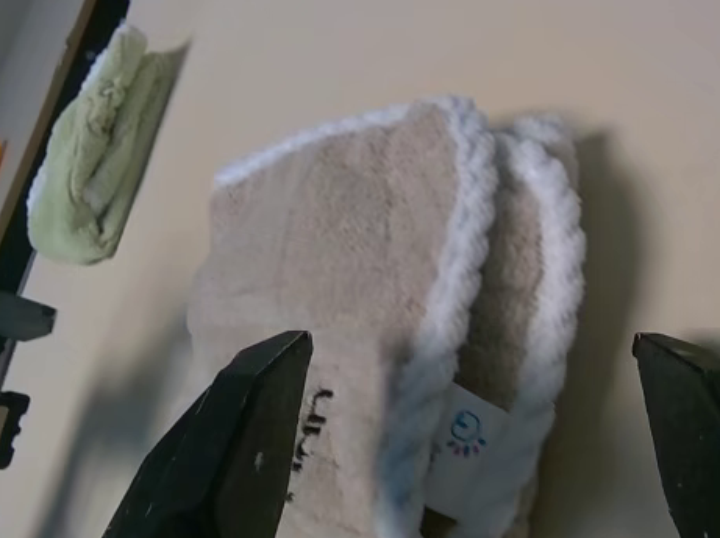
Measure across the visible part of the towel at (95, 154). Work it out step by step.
True size ~ 18.2 cm
Edges: (58, 260), (140, 32)
Apparent size = sqrt((140 - 58)**2 + (260 - 32)**2) = 242 px
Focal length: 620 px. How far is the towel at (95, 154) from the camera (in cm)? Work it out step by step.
Depth = focal length * true size / apparent size = 620 * 18.2 / 242 = 46.6 cm
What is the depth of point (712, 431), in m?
0.091
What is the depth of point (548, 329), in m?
0.135
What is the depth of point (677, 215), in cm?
13.9
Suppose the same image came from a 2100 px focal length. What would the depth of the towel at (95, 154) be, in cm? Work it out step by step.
Depth = focal length * true size / apparent size = 2100 * 18.2 / 242 = 157.9 cm
